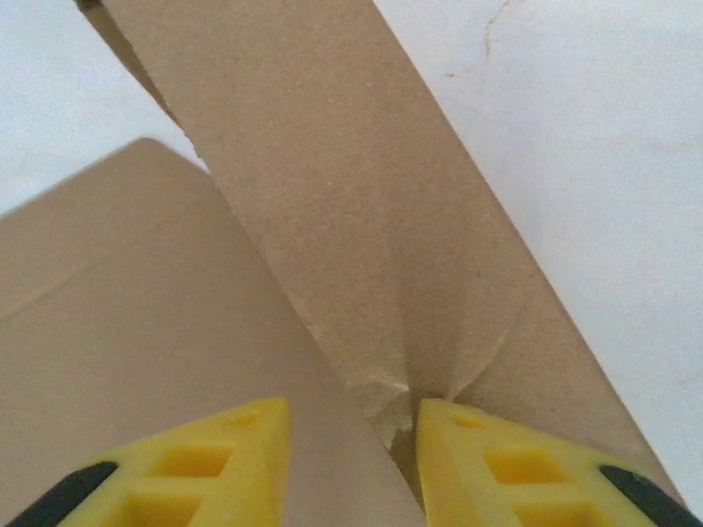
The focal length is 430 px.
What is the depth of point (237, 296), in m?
0.24
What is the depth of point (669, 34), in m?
0.26
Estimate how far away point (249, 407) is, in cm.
8.5
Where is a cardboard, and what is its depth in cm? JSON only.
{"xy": [325, 142], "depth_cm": 9.4}
